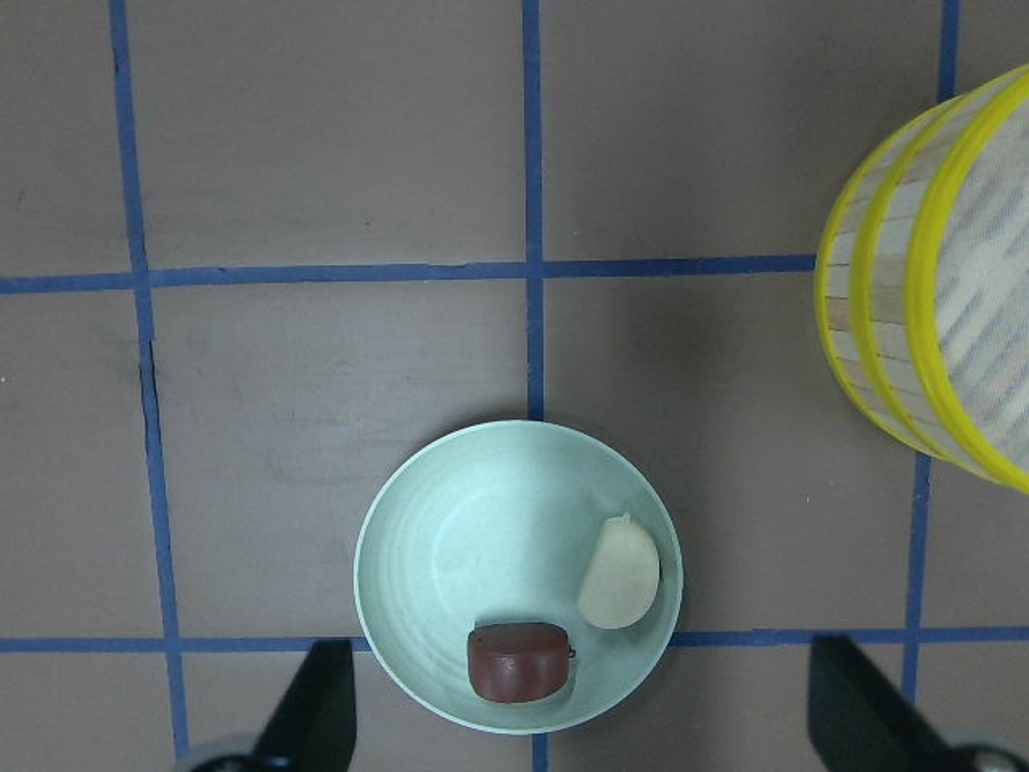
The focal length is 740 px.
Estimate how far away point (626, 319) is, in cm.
45.3
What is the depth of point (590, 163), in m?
0.440
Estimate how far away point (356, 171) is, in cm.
44.3
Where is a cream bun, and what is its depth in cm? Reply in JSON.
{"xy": [619, 574], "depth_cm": 43.4}
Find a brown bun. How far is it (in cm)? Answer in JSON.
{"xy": [518, 663], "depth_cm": 43.9}
